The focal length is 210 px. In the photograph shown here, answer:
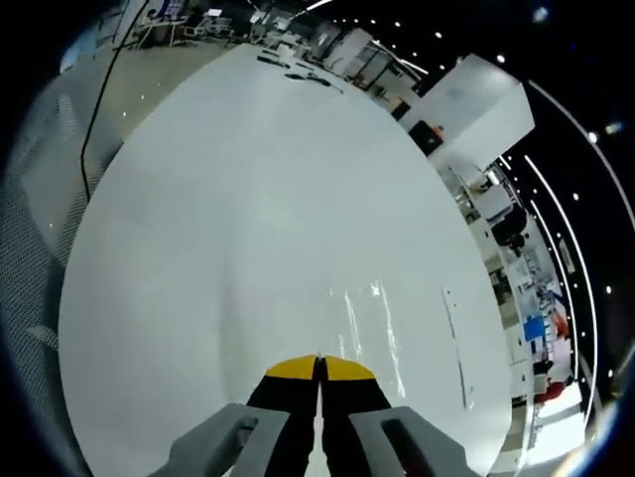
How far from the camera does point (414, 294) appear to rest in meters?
0.315

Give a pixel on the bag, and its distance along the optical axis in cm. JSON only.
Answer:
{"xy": [382, 333], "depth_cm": 24.3}

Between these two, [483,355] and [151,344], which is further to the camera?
[483,355]

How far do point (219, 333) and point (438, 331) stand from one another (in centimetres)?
34.1

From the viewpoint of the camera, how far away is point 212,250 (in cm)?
18.0

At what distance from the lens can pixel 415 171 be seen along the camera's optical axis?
67.7cm

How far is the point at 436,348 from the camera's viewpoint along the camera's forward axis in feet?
0.948

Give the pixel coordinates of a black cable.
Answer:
(98, 99)

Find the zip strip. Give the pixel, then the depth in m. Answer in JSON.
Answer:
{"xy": [457, 343], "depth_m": 0.336}

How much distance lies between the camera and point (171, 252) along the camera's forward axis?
6.12 inches

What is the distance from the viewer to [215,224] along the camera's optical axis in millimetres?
193

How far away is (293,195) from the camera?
27.0 cm

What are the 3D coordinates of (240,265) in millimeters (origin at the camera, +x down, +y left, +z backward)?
(10, 74, -189)

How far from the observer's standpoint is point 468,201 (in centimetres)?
220.2

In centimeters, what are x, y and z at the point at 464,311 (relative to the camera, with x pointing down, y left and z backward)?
(13.6, -35.8, -41.0)

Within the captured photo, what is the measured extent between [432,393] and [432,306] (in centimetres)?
15.6

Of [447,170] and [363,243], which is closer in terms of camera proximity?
[363,243]

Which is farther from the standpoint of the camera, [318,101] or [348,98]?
[348,98]

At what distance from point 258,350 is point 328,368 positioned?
9.5 cm

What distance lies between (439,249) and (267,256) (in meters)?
0.430
